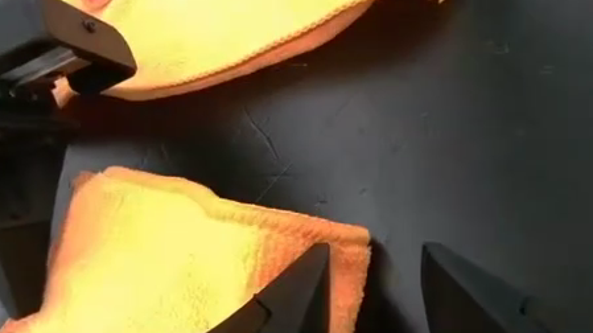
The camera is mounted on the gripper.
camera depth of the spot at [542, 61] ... 0.126 meters
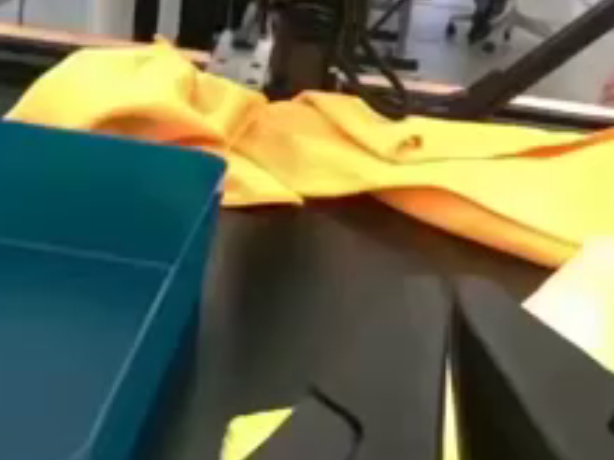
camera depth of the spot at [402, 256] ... 0.554 meters
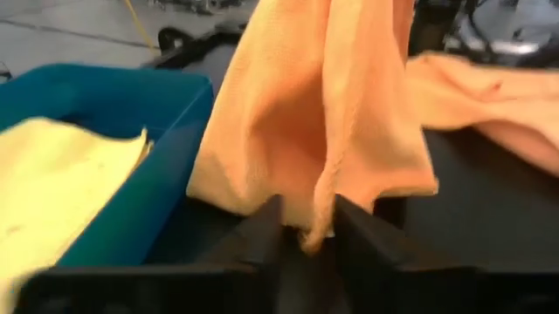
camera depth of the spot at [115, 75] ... 0.286 meters
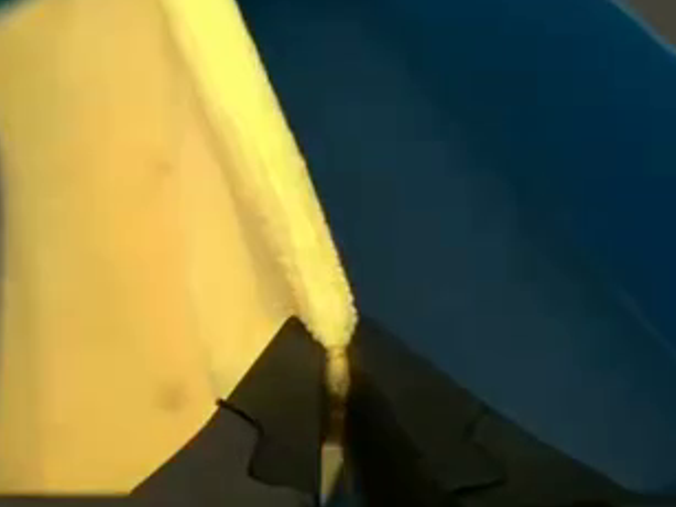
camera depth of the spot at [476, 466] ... 0.065 meters
